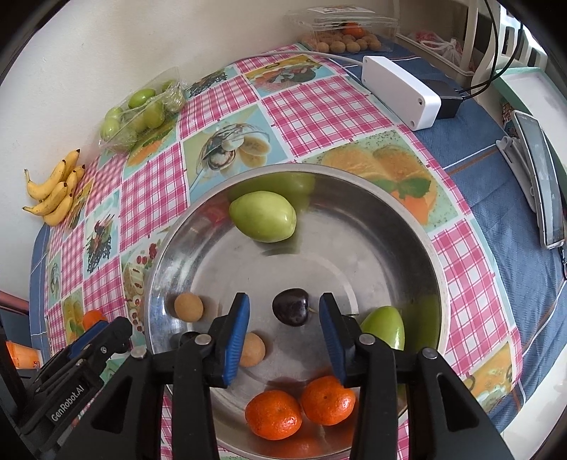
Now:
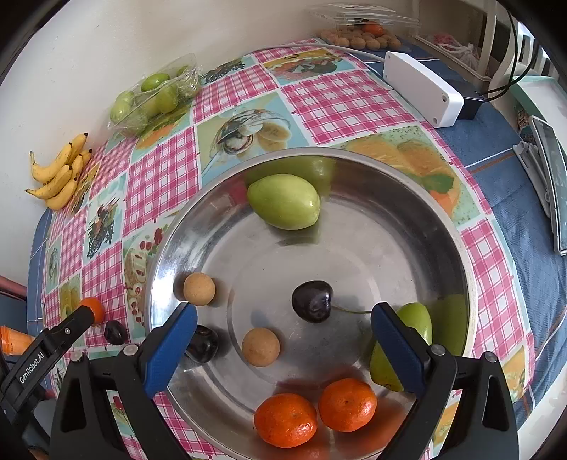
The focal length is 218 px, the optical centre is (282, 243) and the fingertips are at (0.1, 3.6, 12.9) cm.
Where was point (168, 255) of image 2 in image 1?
[162, 270]
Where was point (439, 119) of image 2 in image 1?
[417, 121]
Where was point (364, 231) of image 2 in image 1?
[340, 239]
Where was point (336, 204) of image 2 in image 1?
[313, 215]
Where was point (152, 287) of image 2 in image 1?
[149, 300]
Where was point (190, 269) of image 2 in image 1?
[183, 282]
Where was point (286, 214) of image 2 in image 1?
[263, 230]
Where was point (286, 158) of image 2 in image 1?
[263, 175]
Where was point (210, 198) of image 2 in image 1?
[197, 216]
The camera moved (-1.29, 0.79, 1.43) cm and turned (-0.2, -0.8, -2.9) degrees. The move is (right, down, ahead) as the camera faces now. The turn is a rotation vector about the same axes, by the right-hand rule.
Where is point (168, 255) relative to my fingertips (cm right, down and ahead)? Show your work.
Match in image 1: (162, 270)
Lens distortion: too large to triangulate
Depth by eye: about 15.3 cm
Right of the camera: about -8.8 cm
Down from the camera: about 1.0 cm
From the fingertips = (right, down, depth) - fingertips = (-8.8, 1.0, 15.3) - (0.1, 3.6, 12.9) = (-8.9, -2.6, 2.4) cm
Between the fingers? no
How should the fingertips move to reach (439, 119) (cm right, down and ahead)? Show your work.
Match in image 1: (417, 121)
Lens distortion: too large to triangulate
Depth by eye: about 15.3 cm
Right of the camera: about 16.3 cm
Down from the camera: about -12.9 cm
From the fingertips = (right, down, depth) - fingertips = (16.3, -12.9, 15.3) - (0.1, 3.6, 12.9) = (16.2, -16.5, 2.4) cm
Between the fingers? no
